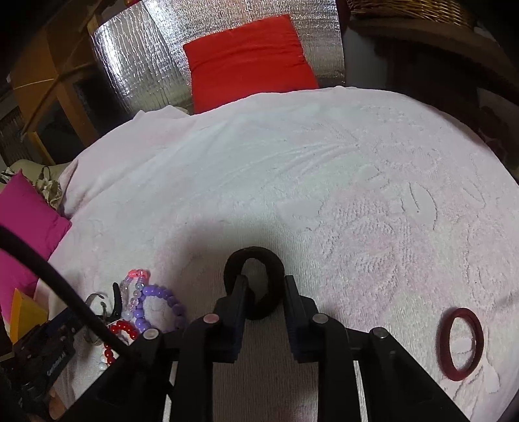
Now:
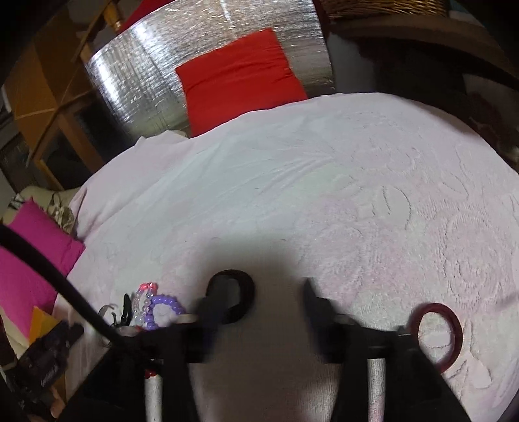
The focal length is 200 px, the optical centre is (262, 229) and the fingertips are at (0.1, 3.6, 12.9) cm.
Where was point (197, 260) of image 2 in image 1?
[199, 246]
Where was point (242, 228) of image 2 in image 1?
[257, 212]
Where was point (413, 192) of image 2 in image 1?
[438, 193]
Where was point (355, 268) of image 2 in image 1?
[390, 267]
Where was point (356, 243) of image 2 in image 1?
[389, 240]
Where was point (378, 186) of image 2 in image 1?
[405, 182]
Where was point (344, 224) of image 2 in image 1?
[375, 217]
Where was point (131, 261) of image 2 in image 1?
[120, 242]
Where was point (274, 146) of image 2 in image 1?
[290, 128]
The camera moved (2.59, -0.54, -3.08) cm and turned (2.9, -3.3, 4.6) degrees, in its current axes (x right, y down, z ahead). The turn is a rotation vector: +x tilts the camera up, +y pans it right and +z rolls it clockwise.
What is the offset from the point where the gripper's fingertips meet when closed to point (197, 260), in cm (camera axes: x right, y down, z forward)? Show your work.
In image 1: (199, 246)
Lens distortion: too large to triangulate
Depth ≈ 20.1 cm
Right of the camera ≈ -6.9 cm
Down from the camera ≈ 3.3 cm
Offset = (right, down, depth) − fingertips = (-6.9, 3.3, 20.1) − (0.1, 3.6, 12.9) = (-7.0, -0.3, 7.2) cm
Between the fingers? no
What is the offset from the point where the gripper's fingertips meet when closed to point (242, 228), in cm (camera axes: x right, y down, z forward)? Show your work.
In image 1: (257, 212)
Lens distortion: small
Without the rotation = (257, 212) rotated by (-2.9, 3.3, -4.6) degrees = (268, 222)
Shift in x = 268 − 242 = 26 px
Pixels from centre = 268 − 262 = 6 px
Depth = (focal length × move right − pixels from centre × move ahead) / shift = (200 × 2.59 − 6 × (-3.08)) / 26 = (518 − (-18.48)) / 26 = 536.48 / 26 = 20.6 cm
Right of the camera = (x − centre x) × depth / focal length = (242 − 262) × 20.6 / 200 = -2.1 cm
Down from the camera = (y − centre y) × depth / focal length = (228 − 229) × 20.6 / 200 = -0.1 cm
Offset = (right, down, depth) − fingertips = (-2.1, -0.1, 20.6) − (0.1, 3.6, 12.9) = (-2.2, -3.7, 7.7) cm
Between the fingers? no
